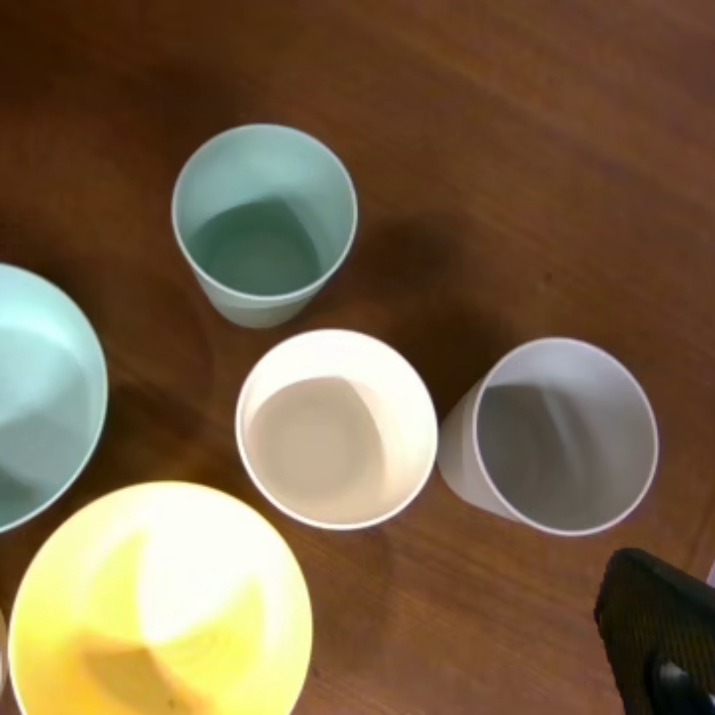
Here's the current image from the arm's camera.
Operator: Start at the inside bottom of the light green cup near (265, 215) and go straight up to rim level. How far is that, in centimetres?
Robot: About 8.5 centimeters.
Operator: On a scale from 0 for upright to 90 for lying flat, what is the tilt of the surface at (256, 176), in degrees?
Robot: About 5 deg.
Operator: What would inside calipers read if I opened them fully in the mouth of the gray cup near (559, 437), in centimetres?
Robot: About 7.2 centimeters.
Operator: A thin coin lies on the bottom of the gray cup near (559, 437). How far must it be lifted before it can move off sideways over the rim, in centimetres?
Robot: About 8.2 centimeters.
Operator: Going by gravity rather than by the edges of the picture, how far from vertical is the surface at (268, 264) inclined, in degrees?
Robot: About 87 deg.
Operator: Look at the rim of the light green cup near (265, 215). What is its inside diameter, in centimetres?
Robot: About 7.2 centimeters.
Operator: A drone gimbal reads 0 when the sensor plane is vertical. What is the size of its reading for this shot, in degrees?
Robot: About 73 deg.
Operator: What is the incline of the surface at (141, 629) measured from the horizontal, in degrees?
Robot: About 4 deg.
